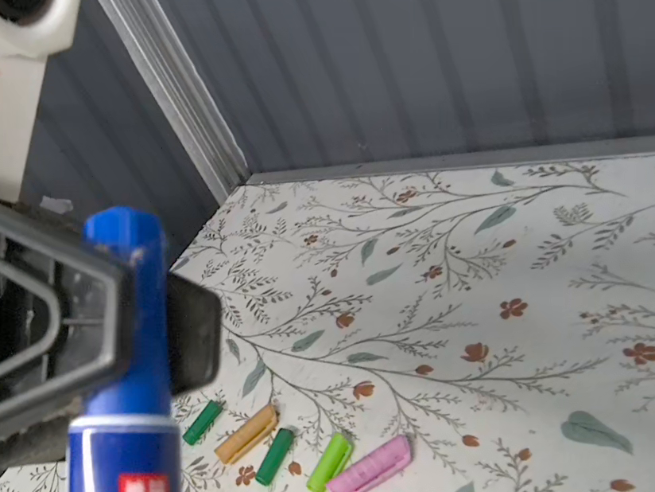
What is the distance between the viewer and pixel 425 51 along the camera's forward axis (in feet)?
1.869

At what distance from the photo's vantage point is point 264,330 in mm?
511

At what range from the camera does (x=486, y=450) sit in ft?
1.172

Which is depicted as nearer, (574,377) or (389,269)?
(574,377)

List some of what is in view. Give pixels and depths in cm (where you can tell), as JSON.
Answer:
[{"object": "loose caps", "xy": [371, 468], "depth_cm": 35.7}, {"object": "blue cap", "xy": [125, 245]}]

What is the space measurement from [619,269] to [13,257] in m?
0.406

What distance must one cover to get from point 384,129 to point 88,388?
600 millimetres

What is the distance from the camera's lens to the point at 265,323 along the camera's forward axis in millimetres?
517

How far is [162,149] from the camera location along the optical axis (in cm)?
72.4

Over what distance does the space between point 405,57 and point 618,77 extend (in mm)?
159

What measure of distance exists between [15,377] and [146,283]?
0.029 metres

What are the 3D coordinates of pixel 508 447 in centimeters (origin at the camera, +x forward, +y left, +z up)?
(35.5, -9.7, -11.0)

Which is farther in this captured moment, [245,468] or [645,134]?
[645,134]

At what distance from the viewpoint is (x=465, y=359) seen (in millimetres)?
411

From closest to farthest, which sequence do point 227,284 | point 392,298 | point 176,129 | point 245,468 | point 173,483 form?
point 173,483 → point 245,468 → point 392,298 → point 227,284 → point 176,129

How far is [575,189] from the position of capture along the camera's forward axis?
493 millimetres

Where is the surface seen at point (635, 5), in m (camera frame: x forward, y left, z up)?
(0.484, -0.191, 0.147)

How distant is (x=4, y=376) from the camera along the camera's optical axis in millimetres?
80
